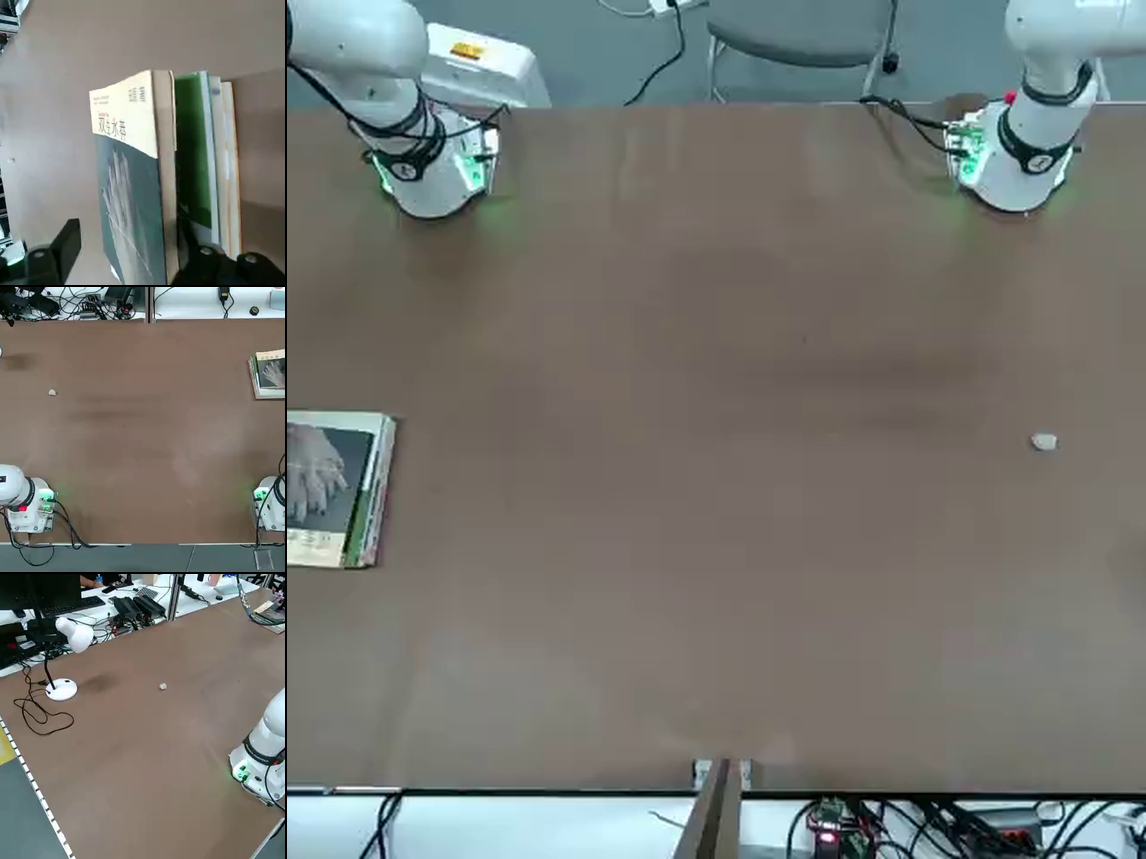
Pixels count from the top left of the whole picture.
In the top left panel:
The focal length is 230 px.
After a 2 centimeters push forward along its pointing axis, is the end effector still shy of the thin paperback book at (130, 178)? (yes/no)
Yes
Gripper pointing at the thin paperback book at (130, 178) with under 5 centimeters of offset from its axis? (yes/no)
Yes
